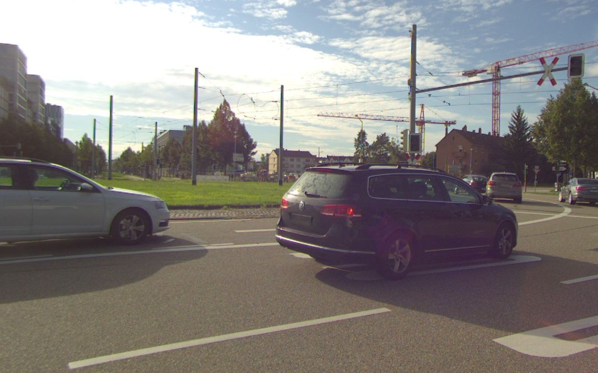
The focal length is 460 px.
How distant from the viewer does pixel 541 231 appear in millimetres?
10781

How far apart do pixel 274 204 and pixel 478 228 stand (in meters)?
3.67

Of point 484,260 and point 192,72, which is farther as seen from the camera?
point 192,72

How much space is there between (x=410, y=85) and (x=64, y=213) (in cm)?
1896

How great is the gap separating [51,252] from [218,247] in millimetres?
2571

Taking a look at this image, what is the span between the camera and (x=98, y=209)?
26.4 feet

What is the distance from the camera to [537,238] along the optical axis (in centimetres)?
975

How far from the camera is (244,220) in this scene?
234 inches

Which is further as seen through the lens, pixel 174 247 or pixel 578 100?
pixel 578 100

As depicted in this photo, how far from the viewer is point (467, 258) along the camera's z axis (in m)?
7.35

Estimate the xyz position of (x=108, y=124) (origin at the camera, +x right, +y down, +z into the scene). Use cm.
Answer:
(-1962, -619, 4805)

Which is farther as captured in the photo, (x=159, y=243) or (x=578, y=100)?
(x=578, y=100)

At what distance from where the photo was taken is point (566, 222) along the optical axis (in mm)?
12980

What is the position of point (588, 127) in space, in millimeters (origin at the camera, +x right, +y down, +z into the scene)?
(28725, -5658, 43727)

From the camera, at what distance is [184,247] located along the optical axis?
7917mm

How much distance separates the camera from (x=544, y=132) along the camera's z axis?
4649cm

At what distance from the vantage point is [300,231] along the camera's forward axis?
207 inches

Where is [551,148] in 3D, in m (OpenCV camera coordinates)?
(27.73, -3.96, 48.69)

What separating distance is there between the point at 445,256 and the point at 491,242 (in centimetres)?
83

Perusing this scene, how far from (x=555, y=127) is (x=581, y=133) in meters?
2.39

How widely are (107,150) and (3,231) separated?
4385cm

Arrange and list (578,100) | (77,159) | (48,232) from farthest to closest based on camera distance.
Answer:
1. (77,159)
2. (578,100)
3. (48,232)

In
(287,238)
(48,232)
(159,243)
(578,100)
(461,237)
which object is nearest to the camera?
(287,238)
